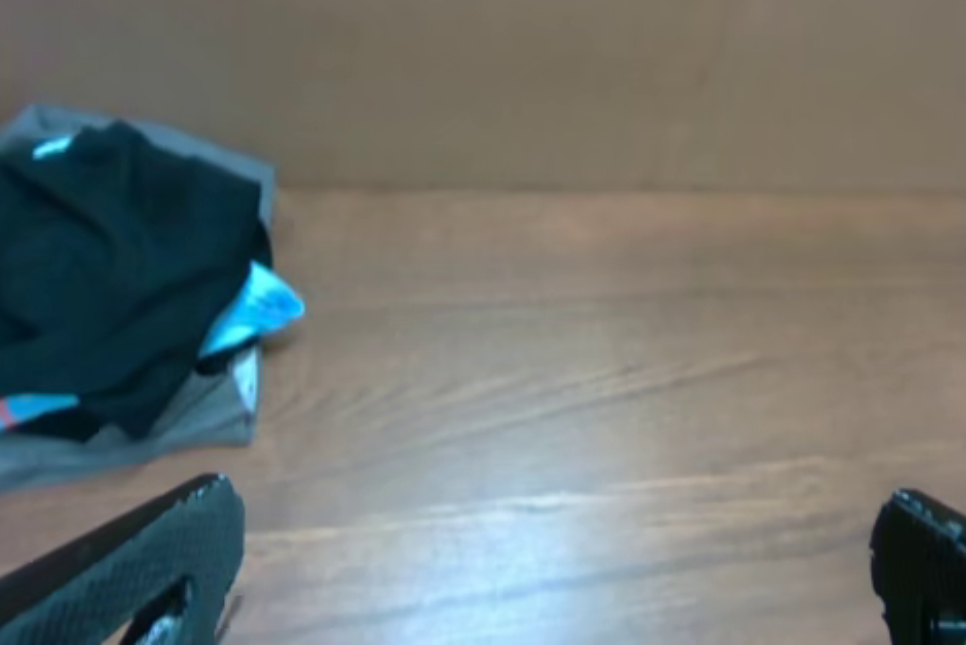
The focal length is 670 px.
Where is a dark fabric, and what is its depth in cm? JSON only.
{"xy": [69, 306], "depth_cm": 46.1}
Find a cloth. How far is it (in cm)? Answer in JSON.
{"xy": [13, 460], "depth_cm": 48.8}
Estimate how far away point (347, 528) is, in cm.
54.8
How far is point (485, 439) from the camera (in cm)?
62.1
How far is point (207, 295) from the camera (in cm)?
49.7
